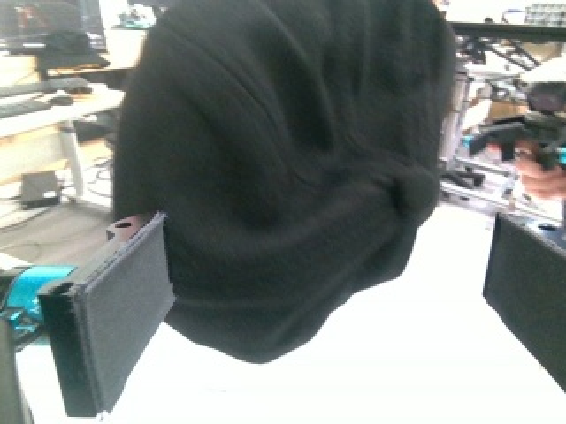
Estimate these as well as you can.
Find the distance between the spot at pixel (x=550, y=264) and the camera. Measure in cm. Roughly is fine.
The camera is 8 cm from the spot at pixel (x=550, y=264).

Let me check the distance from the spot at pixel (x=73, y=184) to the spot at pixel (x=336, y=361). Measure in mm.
It comes to 2008 mm.

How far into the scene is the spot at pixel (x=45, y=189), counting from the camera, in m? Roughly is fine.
Depth: 2.15 m.

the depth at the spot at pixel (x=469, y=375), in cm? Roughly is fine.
Close to 46 cm.

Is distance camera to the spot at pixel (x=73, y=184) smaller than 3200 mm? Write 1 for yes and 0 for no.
1

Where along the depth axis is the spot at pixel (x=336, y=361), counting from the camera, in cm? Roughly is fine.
Looks like 47 cm.

